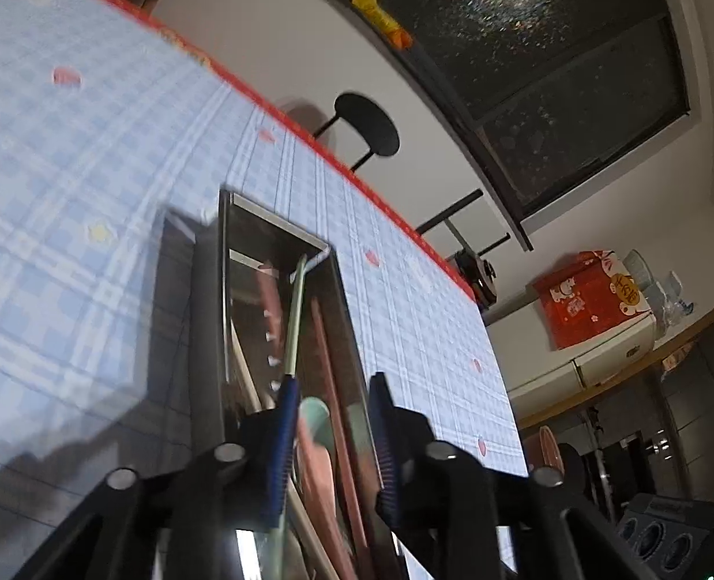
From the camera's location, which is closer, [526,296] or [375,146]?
[375,146]

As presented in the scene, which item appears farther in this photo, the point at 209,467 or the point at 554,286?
the point at 554,286

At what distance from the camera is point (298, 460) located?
6.31 inches

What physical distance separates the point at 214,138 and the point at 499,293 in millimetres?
1973

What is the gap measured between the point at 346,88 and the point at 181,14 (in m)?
0.605

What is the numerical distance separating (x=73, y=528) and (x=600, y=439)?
13.358 feet

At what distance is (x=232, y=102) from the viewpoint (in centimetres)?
33.4

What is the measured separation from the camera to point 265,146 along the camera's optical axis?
340 mm

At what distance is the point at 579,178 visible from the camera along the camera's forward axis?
5.062 feet

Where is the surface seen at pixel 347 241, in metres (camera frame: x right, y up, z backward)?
(-0.010, 0.051, -0.375)

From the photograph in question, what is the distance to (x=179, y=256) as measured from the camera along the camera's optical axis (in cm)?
18.6

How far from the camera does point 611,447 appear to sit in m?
2.676

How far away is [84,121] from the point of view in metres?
0.161

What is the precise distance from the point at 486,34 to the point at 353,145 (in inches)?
27.43

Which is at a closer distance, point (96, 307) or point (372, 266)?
point (96, 307)

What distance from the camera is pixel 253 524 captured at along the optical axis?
62 mm

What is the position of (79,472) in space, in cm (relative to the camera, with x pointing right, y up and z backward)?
(-10.3, -6.8, -8.9)

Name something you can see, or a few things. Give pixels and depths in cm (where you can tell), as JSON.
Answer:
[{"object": "long steel utensil tray", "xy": [329, 270], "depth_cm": 23.8}, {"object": "green-handled utensil", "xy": [297, 310]}]
